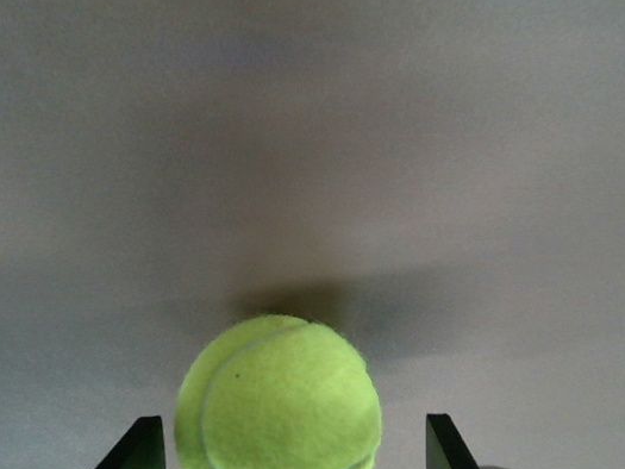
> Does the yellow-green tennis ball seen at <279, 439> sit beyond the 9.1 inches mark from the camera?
Nope.
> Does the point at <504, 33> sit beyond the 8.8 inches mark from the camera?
Nope.
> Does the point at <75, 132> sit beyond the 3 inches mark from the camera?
Yep.
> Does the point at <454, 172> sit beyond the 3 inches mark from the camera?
Yep.
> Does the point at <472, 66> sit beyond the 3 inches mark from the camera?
Yep.
